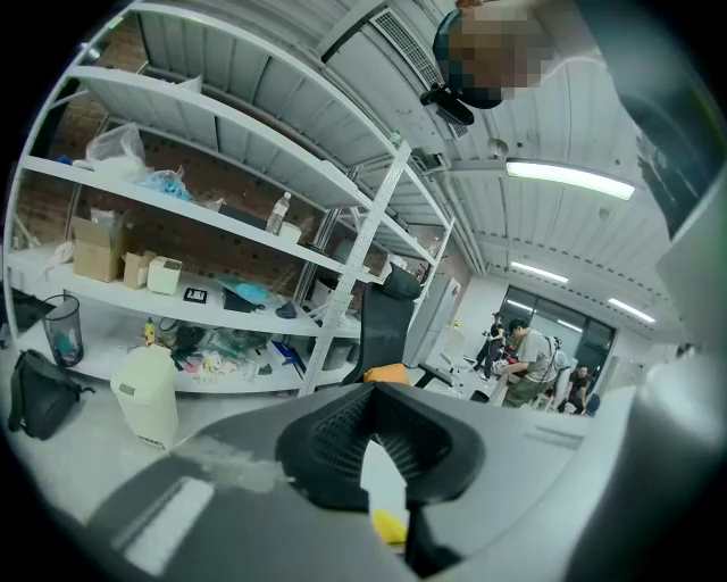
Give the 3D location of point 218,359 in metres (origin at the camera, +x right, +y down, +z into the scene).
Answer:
(-0.851, 0.374, 0.767)

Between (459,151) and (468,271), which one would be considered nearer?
(459,151)

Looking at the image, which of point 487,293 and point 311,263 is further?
point 487,293

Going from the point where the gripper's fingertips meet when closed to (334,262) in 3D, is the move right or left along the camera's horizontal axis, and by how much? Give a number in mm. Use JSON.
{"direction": "left", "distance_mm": 185}

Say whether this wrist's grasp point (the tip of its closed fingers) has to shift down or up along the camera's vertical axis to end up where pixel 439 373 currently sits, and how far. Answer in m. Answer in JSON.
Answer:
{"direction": "down", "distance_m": 0.425}

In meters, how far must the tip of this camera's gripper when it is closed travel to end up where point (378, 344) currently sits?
0.803

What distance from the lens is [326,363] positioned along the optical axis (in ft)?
4.148

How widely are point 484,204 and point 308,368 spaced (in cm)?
301.0

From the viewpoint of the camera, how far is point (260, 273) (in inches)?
48.02

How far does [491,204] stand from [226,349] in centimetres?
335.4

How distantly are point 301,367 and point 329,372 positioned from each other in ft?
0.748

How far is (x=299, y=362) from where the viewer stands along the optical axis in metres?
1.261

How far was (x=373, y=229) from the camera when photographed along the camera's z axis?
1002mm

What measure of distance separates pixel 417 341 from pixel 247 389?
79.23 inches

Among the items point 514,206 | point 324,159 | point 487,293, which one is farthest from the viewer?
point 487,293

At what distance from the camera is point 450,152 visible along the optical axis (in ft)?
5.104

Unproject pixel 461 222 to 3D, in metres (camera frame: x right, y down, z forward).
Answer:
(1.490, -1.142, 2.378)

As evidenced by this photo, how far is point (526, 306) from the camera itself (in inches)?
131.80

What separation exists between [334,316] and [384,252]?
1205 mm

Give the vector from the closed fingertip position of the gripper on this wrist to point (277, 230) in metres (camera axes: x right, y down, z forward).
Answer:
(-0.445, -0.370, 0.645)

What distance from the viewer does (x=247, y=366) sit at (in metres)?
0.895

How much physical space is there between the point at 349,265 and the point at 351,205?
15.97 inches

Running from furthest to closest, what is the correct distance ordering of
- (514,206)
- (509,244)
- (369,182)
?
(509,244), (514,206), (369,182)

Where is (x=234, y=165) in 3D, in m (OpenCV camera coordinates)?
(-0.899, -0.880, 0.823)

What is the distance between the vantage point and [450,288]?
2198 mm

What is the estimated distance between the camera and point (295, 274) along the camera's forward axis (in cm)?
141.4

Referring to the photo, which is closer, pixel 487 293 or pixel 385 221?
pixel 385 221
